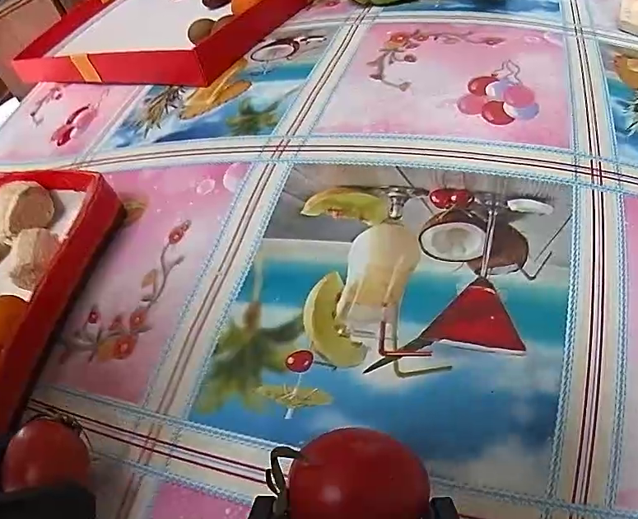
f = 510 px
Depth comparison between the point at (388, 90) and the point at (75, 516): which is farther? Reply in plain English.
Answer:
The point at (388, 90) is further away.
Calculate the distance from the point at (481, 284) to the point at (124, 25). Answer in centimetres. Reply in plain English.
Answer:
~43.4 centimetres
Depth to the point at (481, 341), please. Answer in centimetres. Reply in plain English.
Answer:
Depth: 16.1 centimetres.
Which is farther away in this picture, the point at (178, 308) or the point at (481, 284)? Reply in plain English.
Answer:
The point at (178, 308) is more distant.
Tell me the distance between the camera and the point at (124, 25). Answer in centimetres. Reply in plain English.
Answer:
Somewhere near 43.5 centimetres.
